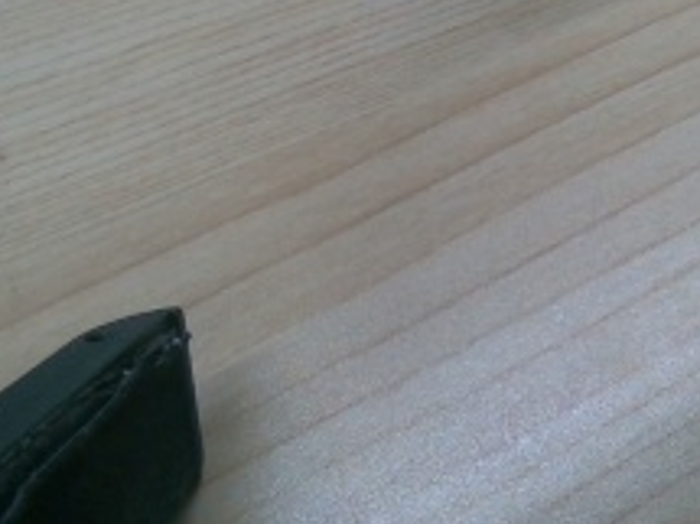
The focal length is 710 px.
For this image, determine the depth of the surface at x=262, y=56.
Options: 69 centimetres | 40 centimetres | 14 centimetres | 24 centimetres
14 centimetres
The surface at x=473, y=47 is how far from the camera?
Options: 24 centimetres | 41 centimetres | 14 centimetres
14 centimetres
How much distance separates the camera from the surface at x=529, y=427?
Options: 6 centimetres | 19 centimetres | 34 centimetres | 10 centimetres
10 centimetres
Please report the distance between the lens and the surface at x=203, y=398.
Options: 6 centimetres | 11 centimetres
11 centimetres
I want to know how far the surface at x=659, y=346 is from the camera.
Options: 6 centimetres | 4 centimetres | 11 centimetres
11 centimetres
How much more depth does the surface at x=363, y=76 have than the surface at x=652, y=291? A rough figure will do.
3 centimetres
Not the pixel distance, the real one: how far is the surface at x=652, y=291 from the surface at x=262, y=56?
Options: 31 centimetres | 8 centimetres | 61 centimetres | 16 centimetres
8 centimetres
